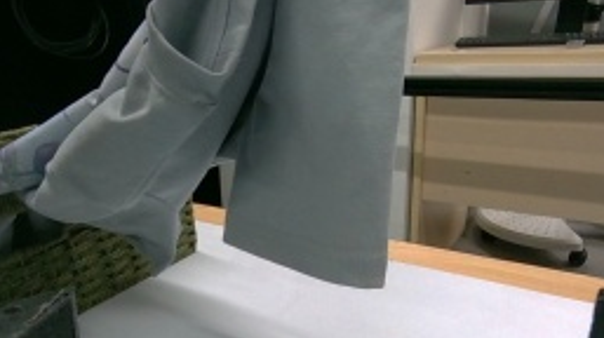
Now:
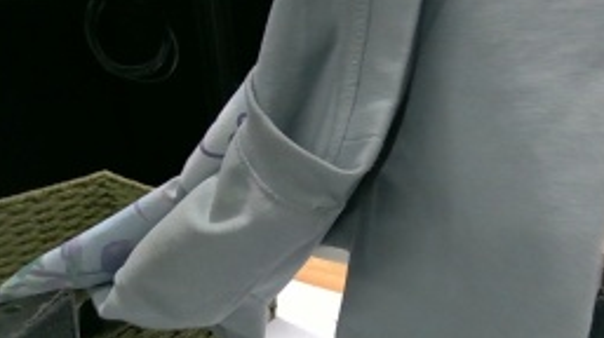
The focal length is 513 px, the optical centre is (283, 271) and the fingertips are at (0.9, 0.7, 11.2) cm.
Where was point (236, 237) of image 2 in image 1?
[140, 124]
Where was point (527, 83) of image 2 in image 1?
[342, 19]
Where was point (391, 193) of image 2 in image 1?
[266, 111]
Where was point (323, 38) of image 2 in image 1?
out of view
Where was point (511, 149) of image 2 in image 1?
[334, 65]
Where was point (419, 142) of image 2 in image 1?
[281, 66]
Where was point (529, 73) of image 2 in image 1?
[344, 12]
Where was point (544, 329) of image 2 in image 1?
[358, 194]
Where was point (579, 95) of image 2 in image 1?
[376, 28]
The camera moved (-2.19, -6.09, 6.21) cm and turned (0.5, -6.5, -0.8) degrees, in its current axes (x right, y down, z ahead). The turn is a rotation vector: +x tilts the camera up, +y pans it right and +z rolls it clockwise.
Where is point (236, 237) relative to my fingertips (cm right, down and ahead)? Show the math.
Match in image 1: (140, 124)
Lens distortion: small
With the camera's turn undone = (140, 124) rotated by (-0.5, 6.5, 0.8) degrees = (203, 131)
Parallax in y = 131 - 237 = -106 px
Pixels from centre = 131 - 271 = -140 px
Depth = (focal length · move down - pixels from centre · move ahead) / parallax = (513 · (-6.09) - (-140) · 6.21) / (-106) = (-3124.17 - (-869.4)) / (-106) = -2254.77 / (-106) = 21.3 cm
Right of the camera = (x - centre x) · depth / focal length = (236 - 283) · 21.3 / 513 = -2.0 cm
Down from the camera = (y - centre y) · depth / focal length = (237 - 271) · 21.3 / 513 = -1.4 cm
From the fingertips = (right, down, depth) - fingertips = (-2.0, -1.4, 21.3) - (0.9, 0.7, 11.2) = (-2.9, -2.1, 10.1) cm
Would the fingertips close on that exact spot? no
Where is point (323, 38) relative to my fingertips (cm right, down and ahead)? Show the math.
Match in image 1: out of view, so can't triangulate
Estimated depth ≈ 18.9 cm
Right of the camera = (x - centre x) · depth / focal length = (323 - 283) · 18.9 / 513 = 1.5 cm
Down from the camera = (y - centre y) · depth / focal length = (38 - 271) · 18.9 / 513 = -8.6 cm
From the fingertips = (right, down, depth) - fingertips = (1.5, -8.6, 18.9) - (0.9, 0.7, 11.2) = (0.6, -9.3, 7.7) cm
Would the fingertips close on that exact spot? no
